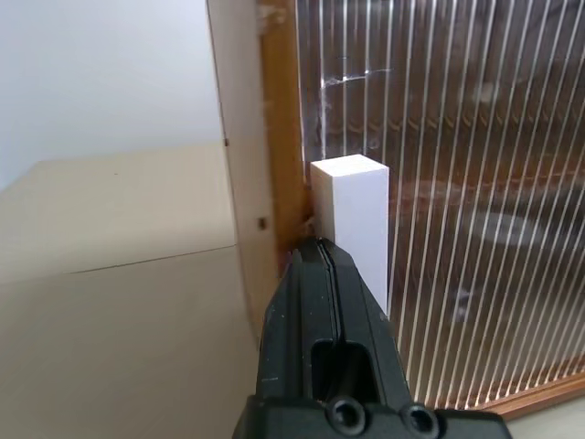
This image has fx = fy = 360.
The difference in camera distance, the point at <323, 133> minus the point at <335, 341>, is 3.6cm.
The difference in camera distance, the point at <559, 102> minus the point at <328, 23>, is 2.8cm.
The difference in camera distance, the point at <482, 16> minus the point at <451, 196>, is -2.4cm.
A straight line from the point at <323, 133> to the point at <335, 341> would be 6.0cm long.
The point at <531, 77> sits 11.0cm from the camera.
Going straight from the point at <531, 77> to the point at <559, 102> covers 1.6cm.
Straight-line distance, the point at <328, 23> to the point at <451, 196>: 6.9cm.
